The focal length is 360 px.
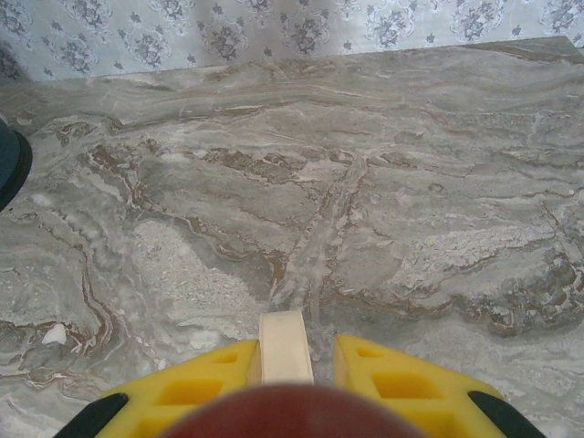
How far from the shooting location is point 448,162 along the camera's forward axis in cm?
37.5

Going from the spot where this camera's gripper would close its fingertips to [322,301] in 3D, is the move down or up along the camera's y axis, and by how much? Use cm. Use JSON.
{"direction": "down", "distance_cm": 3.3}

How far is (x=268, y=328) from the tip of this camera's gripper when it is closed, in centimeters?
1.4

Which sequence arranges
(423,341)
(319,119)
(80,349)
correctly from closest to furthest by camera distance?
(423,341) < (80,349) < (319,119)

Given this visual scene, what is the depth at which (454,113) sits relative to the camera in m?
0.420

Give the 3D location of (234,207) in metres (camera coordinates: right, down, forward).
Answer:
(-0.061, -0.012, 0.369)

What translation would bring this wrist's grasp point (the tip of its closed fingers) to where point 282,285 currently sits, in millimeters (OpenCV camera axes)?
(-10, 22, 218)

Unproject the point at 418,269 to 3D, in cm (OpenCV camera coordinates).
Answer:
(10.8, 4.3, 30.7)

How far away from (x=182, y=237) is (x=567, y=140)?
41.7 cm

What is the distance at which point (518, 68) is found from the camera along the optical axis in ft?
1.504

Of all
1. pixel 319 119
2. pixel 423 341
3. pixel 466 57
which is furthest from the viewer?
pixel 466 57

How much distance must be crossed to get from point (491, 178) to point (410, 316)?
17.6cm

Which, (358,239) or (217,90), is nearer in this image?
(358,239)

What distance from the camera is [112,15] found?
483mm

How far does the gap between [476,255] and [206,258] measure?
24.3 centimetres

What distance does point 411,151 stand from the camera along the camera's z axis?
390mm

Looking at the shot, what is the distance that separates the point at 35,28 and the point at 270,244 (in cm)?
48.0

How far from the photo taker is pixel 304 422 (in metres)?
0.062

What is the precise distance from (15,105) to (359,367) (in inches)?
26.00

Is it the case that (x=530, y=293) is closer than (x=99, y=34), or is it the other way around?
(x=530, y=293)

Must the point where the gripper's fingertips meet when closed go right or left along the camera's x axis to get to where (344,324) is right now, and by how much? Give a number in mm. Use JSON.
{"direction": "right", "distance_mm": 40}

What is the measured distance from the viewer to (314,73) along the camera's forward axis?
0.500 m

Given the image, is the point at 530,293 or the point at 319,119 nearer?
the point at 530,293

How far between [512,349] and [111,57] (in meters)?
0.615

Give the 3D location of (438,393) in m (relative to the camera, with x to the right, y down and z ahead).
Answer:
(0.026, 0.031, 0.063)

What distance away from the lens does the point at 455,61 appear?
482 millimetres

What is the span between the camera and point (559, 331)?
0.867ft
